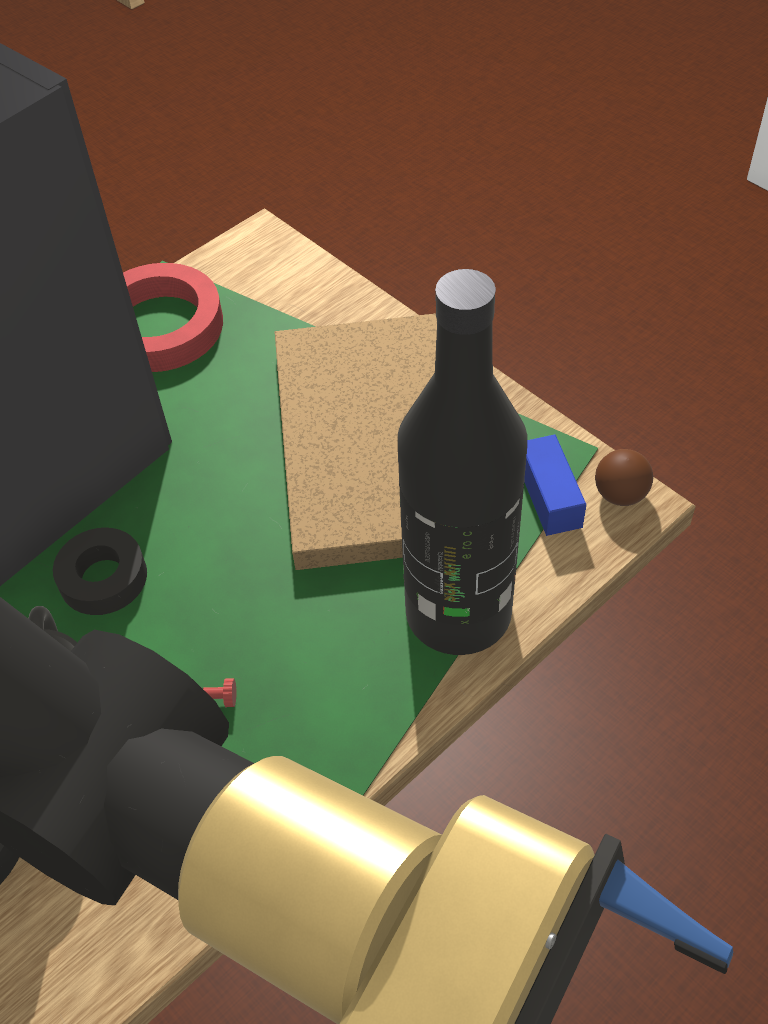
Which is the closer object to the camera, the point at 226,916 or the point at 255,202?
the point at 226,916

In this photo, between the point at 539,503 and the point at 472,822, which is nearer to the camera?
the point at 472,822

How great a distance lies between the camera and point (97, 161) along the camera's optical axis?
2600 mm

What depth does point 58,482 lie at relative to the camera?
32.72 inches

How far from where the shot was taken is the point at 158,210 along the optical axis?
97.80 inches

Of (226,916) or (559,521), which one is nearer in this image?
(226,916)

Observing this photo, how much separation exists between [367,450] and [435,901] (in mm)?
541

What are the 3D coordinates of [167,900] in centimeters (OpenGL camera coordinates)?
(-13.3, -23.8, -69.7)

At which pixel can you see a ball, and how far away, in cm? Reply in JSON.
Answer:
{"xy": [624, 477], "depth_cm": 83.2}

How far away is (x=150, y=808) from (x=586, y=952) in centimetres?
125.8

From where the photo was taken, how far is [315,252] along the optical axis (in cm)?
105.4

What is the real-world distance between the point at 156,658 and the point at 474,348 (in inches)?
9.68

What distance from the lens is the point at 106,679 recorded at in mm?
429

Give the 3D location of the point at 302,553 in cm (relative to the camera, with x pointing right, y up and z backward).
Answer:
(-5.9, -3.0, -82.1)

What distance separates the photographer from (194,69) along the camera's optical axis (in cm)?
281.0

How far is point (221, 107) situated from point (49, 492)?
6.921 ft

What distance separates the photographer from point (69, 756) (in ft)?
1.346

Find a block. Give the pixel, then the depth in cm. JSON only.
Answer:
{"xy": [553, 486], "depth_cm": 83.7}

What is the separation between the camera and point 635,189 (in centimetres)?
246.1
